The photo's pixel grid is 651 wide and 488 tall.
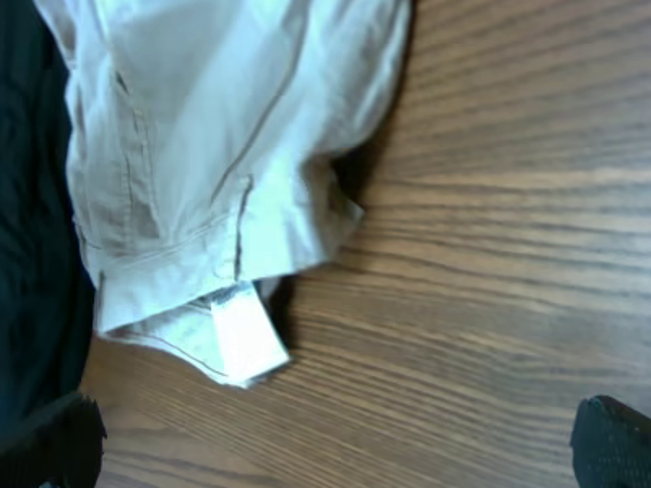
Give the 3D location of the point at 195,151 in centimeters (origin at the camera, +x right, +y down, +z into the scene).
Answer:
(-7.0, -5.0, 28.7)

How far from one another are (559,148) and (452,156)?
1.82 inches

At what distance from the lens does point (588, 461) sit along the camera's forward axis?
0.090 metres

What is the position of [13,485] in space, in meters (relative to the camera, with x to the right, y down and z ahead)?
(-0.042, 0.033, 0.072)

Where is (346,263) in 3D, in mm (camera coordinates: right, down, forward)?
(11, 10, 269)

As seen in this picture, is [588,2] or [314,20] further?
[314,20]

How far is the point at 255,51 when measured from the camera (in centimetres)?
26.2

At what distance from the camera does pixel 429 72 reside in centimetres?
24.2

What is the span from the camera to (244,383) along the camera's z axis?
303 millimetres

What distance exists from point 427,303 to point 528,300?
0.046 m

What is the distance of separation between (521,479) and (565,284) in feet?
0.256

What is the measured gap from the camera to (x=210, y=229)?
27.8cm

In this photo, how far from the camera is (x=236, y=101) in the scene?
27.1 centimetres

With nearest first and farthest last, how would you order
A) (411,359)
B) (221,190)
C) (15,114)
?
(411,359) → (221,190) → (15,114)

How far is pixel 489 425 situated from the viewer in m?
0.215

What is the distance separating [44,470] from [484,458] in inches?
7.13

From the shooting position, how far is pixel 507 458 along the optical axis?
209 mm

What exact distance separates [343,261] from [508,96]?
0.112 m

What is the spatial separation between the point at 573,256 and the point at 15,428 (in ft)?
0.603

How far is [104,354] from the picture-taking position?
1.414 ft

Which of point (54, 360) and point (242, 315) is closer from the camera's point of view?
point (242, 315)

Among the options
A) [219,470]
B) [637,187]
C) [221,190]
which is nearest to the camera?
[637,187]

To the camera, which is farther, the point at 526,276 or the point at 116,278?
the point at 116,278
